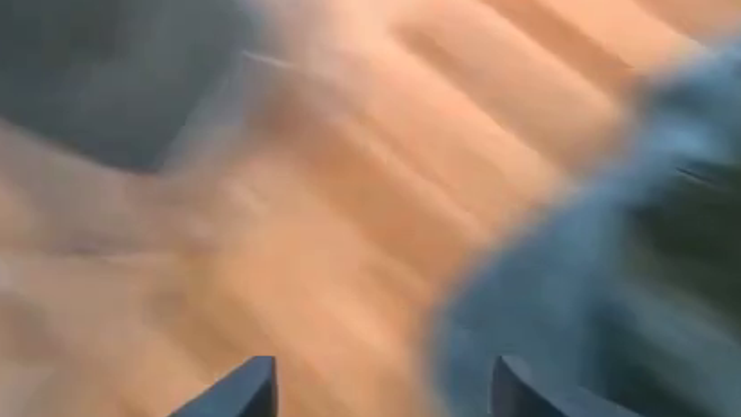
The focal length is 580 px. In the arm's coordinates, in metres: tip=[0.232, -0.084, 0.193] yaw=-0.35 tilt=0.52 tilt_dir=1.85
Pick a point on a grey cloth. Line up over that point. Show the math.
Grey cloth: pixel (698, 293)
Where the gripper would land: (478, 335)
Error right in the image ~ 0.090 m
Error up in the image ~ 0.019 m
Image right, in the arm's axes = (cos(yaw), sin(yaw)) = (cos(-0.35), sin(-0.35)) = (0.939, -0.343)
Image up, in the arm's axes = (-sin(yaw), cos(yaw)) = (0.343, 0.939)
Move = error right * image right + error up * image up = 0.090 * (0.939, -0.343) + 0.019 * (0.343, 0.939) = (0.091, -0.013) m
Goal = tip + move = (0.232, -0.084) + (0.091, -0.013) = (0.323, -0.097) m
Distance to move = sqrt(0.091**2 + (-0.013)**2) = 0.092 m
Lined up to begin with (within 0.02 m)? 0.092 >= 0.02, so no
